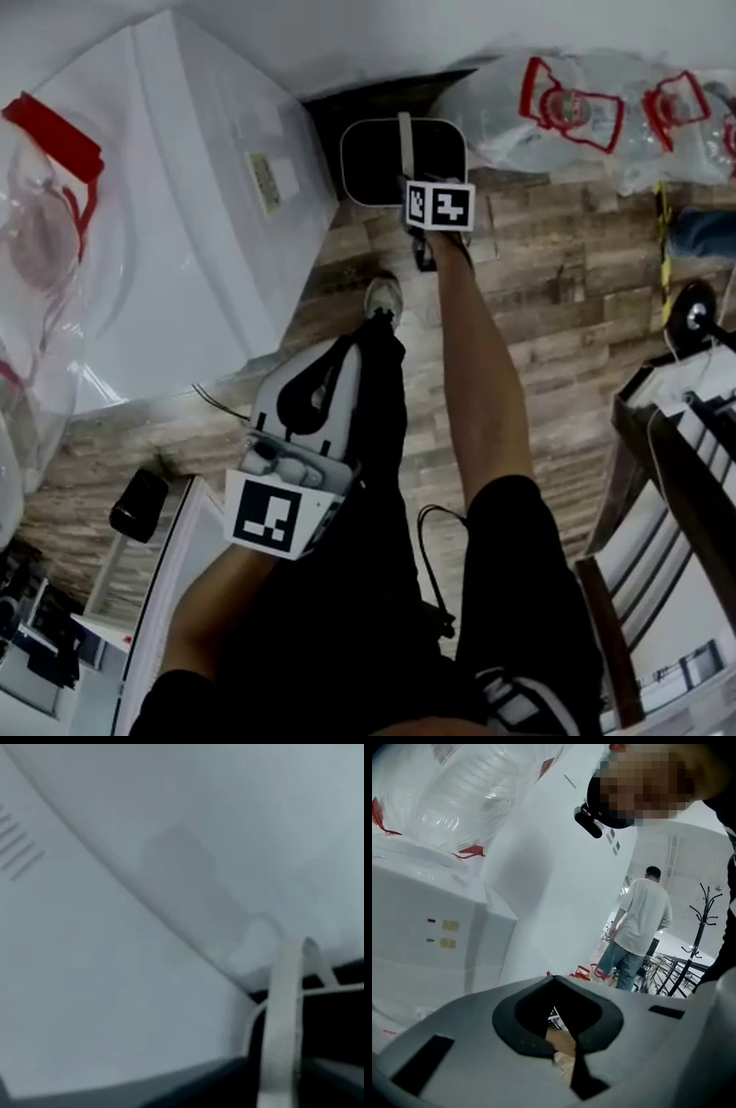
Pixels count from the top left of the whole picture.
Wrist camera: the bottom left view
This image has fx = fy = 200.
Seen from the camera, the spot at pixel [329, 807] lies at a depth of 16cm.
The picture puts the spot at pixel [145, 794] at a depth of 22cm.
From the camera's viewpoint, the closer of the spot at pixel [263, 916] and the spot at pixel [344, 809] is the spot at pixel [344, 809].
